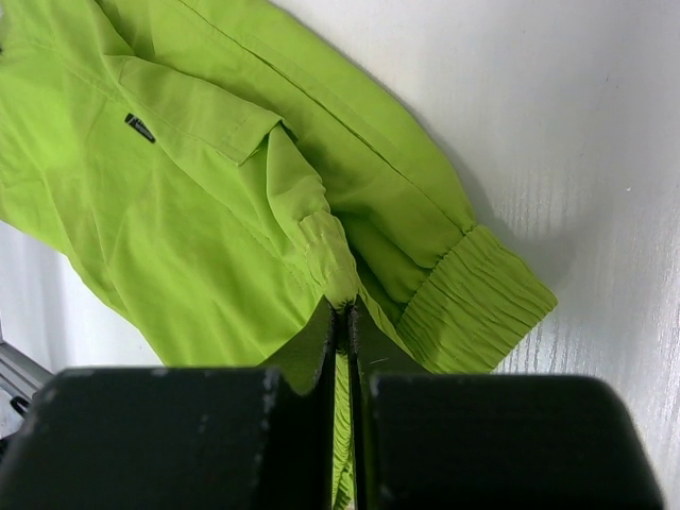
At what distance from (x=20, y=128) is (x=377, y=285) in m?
0.43

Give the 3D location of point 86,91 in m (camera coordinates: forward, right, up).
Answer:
(0.365, -0.229, 0.148)

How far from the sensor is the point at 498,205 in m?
0.18

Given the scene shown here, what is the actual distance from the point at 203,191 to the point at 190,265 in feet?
0.18

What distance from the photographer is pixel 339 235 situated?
176 mm

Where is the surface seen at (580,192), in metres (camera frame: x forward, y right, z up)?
(0.163, 0.093, 0.026)

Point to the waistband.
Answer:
(478, 303)

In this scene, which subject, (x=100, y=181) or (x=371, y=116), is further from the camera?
(x=100, y=181)

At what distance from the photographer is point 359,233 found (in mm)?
227

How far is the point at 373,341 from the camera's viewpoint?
0.10m

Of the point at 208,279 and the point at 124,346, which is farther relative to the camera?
the point at 124,346

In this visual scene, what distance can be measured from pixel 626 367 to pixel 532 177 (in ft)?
0.28

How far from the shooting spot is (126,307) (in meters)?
0.34

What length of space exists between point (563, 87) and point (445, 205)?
0.07 meters

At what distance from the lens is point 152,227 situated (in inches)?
12.79

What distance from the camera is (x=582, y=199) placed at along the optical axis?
0.16m

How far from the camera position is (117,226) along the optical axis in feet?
1.16

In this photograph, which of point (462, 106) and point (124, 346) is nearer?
point (462, 106)
